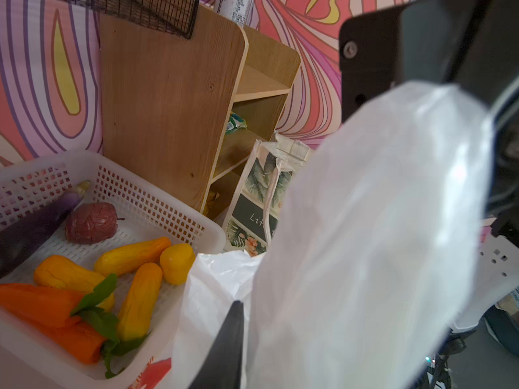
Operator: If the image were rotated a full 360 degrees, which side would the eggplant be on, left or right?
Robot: left
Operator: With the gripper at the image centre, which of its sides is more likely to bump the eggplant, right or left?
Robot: left
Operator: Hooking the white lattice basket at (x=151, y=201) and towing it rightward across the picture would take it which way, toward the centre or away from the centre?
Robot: toward the centre
